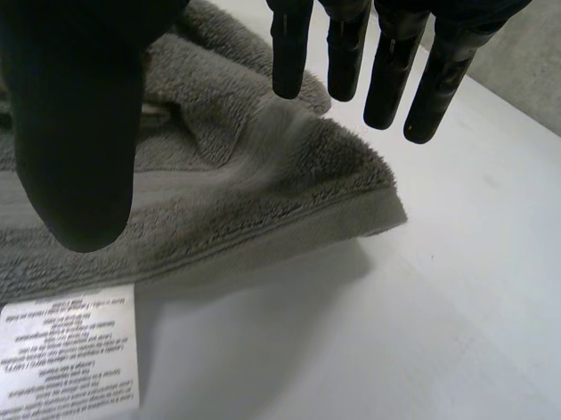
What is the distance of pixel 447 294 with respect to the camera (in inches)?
9.34

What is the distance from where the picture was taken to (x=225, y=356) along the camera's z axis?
17.2cm

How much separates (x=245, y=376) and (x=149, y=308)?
0.191 ft

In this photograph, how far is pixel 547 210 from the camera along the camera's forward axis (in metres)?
0.372

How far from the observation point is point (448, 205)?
12.14 inches

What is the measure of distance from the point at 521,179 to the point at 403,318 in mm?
298

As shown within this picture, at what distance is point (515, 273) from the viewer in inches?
10.86

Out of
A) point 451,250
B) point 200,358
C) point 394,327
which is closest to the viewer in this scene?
point 200,358

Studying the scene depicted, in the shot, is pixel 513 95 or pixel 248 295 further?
pixel 513 95

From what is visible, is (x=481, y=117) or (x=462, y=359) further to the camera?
(x=481, y=117)

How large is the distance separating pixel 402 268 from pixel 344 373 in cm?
8.8

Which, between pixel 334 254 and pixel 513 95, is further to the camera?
pixel 513 95

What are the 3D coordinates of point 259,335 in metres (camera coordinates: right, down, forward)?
(-0.011, 0.065, 0.183)

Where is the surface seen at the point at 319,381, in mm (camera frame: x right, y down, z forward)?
(20, 87, 177)

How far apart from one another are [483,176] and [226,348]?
33.1cm

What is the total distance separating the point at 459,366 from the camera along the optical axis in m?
0.206

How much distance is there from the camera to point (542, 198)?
0.390m

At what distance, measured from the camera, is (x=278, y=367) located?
17.6cm

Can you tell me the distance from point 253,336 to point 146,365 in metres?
0.052

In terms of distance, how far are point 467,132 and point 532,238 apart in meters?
0.181

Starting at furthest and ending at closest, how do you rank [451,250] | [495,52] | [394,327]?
[495,52]
[451,250]
[394,327]

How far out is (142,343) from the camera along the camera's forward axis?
16.5 cm

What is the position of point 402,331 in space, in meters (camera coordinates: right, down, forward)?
(0.072, 0.072, 0.209)
